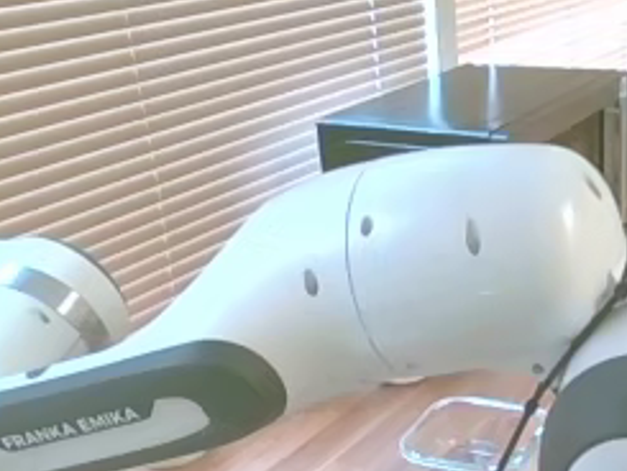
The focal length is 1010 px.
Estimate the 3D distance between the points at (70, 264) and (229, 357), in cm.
19.0
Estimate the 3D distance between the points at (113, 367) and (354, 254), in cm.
13.2
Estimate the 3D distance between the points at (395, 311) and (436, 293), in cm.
2.2
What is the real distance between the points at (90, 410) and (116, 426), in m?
0.014
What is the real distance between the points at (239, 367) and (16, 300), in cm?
18.4
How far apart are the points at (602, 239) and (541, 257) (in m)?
0.033
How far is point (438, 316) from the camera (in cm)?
44.5
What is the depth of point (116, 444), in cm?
50.0
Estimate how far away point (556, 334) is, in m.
0.447
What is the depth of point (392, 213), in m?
0.447
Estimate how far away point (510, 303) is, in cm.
43.4
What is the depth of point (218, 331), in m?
0.469
